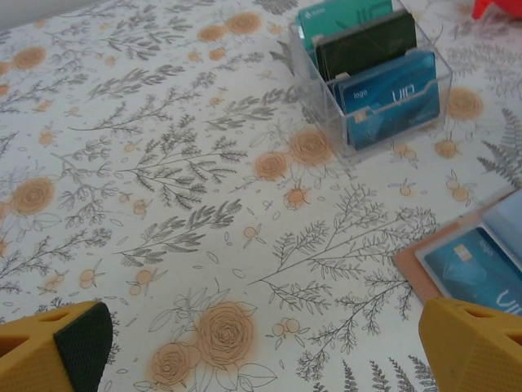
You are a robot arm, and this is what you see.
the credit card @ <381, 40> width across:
3.5 cm
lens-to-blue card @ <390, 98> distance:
26.6 cm
